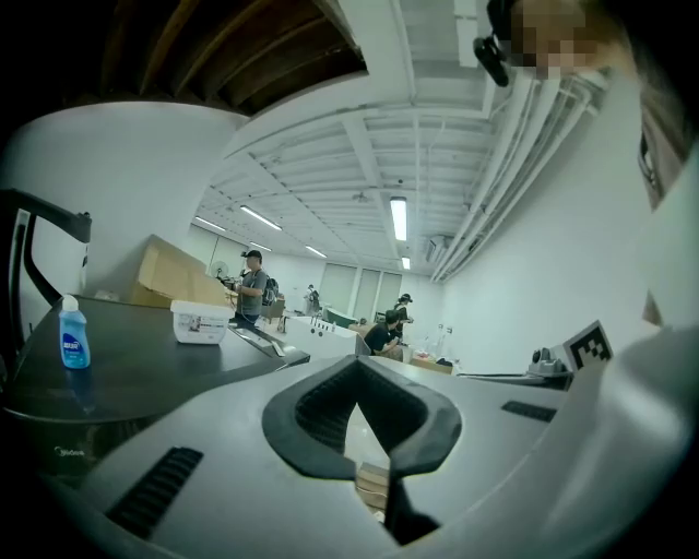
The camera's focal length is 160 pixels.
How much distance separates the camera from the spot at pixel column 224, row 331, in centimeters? 37.9 cm
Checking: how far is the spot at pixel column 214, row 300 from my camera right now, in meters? 0.837 m
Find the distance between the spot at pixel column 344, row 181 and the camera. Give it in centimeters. 220.2 cm
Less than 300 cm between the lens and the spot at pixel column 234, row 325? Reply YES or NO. YES
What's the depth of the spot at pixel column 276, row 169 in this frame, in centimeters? 214.2 cm
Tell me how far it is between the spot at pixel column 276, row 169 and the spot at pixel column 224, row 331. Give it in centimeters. 265.7 cm
